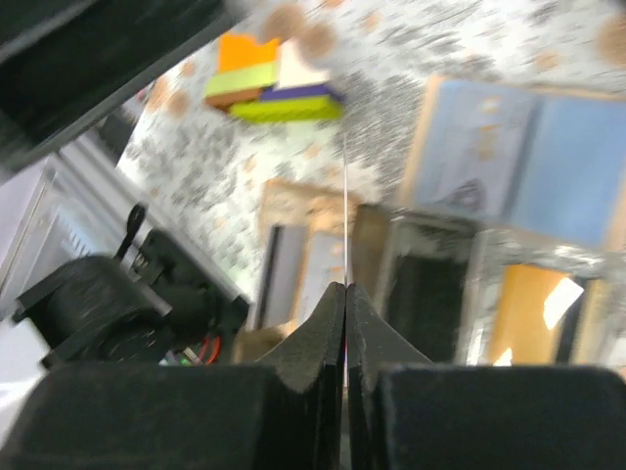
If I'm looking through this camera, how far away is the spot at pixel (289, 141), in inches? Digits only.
15

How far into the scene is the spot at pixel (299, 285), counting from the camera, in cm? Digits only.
38

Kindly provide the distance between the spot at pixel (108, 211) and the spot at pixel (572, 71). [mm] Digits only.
481

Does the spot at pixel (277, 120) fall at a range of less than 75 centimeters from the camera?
Yes

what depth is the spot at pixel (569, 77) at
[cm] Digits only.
28

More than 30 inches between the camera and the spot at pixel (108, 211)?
No

